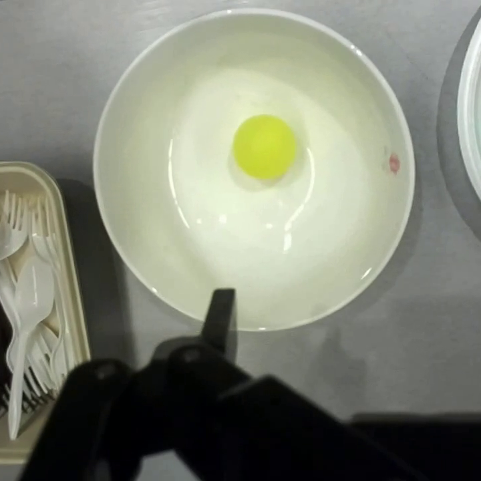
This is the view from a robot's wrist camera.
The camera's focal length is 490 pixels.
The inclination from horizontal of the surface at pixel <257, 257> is 32°.
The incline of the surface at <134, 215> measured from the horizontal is 70°.
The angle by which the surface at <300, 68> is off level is 61°.
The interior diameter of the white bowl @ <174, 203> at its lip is 16.6 cm.
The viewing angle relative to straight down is 17°.
